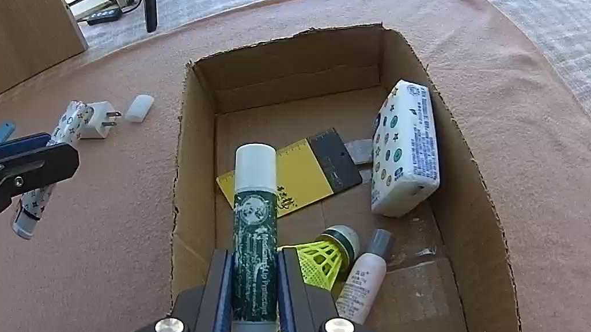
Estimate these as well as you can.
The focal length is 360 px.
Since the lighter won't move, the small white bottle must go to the left in the image to meet it.
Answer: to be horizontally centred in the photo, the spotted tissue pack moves left.
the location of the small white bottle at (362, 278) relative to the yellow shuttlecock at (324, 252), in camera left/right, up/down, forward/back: 21 millimetres to the right, 14 millimetres down and 9 millimetres back
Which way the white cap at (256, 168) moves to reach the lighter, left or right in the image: left.
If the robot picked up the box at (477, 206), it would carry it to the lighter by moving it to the left in the frame.
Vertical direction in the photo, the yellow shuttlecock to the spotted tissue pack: up.
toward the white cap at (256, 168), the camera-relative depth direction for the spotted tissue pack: closer
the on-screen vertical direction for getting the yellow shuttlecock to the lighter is up
